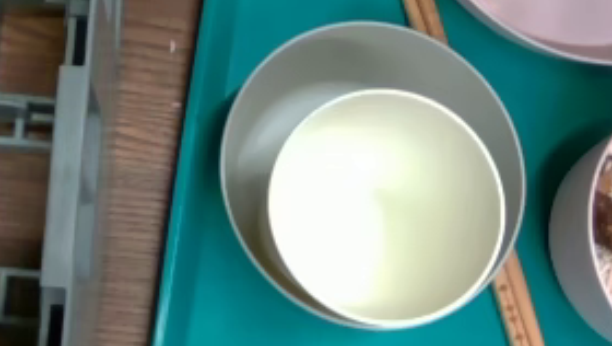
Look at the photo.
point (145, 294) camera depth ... 11.6 in
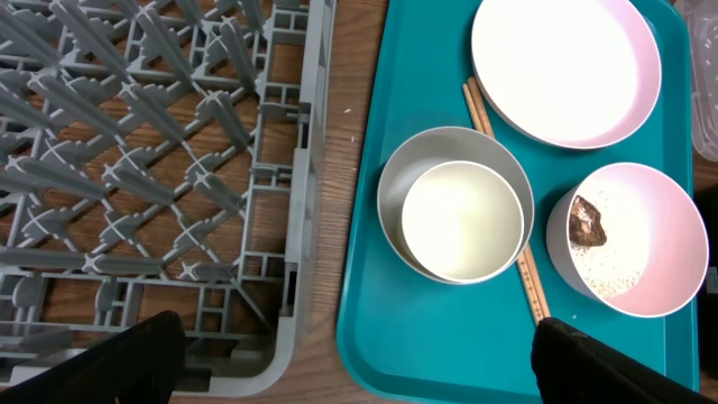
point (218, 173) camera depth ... 11.9 in
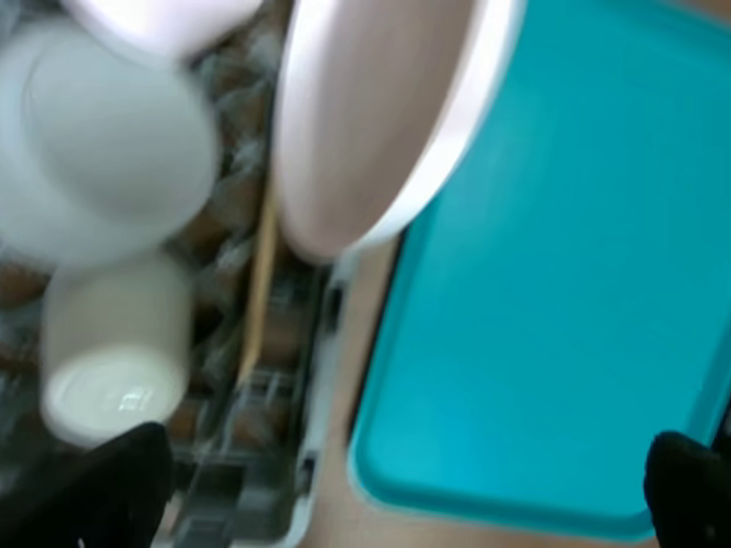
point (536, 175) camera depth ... 13.9 in
